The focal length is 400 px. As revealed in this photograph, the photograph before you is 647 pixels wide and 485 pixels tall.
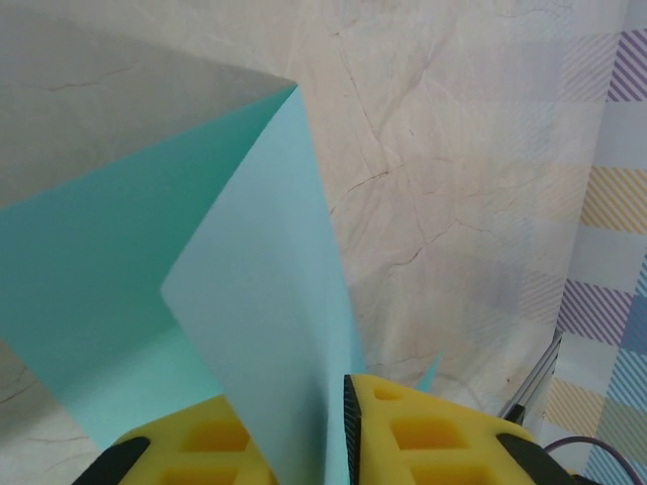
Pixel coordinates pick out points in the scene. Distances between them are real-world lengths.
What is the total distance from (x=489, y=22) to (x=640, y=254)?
1.722 feet

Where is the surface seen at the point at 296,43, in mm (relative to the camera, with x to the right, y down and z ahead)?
(-6, -58, 115)

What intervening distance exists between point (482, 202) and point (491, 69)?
0.258ft

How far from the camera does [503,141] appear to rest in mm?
256

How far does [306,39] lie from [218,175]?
0.050m

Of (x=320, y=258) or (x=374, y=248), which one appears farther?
(x=374, y=248)

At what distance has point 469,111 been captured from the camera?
209 mm

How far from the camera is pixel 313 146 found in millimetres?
129

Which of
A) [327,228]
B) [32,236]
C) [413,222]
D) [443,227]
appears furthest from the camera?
[443,227]

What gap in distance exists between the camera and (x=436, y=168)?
195 millimetres

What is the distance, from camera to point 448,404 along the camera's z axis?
0.237 ft

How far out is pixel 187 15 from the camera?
0.296 ft

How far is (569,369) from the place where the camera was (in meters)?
0.647

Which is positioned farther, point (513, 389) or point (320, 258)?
point (513, 389)

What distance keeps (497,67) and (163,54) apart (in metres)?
0.202

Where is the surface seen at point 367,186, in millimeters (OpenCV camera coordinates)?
(20, -23, 156)

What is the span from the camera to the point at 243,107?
10.7cm

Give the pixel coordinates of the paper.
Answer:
(258, 303)
